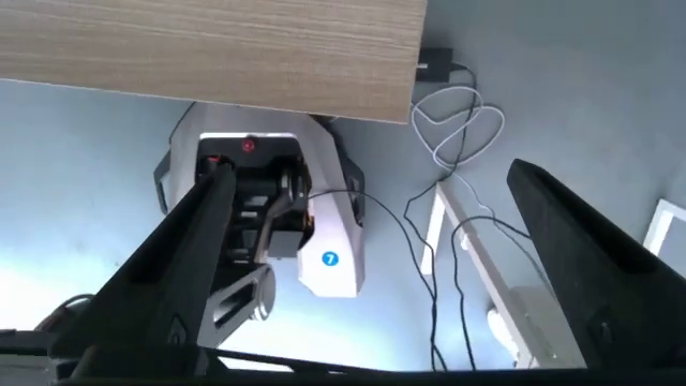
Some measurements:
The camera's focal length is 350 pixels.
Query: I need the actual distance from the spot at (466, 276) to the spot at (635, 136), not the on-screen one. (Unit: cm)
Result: 67.0 cm.
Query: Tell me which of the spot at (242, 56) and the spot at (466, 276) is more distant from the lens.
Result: The spot at (466, 276).
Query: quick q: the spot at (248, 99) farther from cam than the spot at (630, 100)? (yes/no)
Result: No.
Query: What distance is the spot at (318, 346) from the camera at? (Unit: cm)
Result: 139.6 cm.
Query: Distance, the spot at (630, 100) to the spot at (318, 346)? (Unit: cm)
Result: 134.4 cm.
